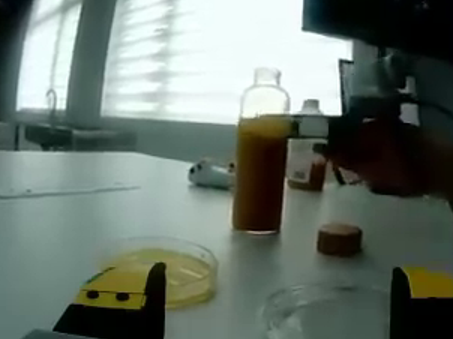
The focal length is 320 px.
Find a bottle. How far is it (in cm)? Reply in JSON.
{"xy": [264, 128], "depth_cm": 40.1}
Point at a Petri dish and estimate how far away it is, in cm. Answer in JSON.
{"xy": [327, 326], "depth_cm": 19.5}
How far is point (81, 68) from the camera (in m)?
2.37
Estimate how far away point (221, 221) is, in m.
0.45
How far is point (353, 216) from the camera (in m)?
0.52
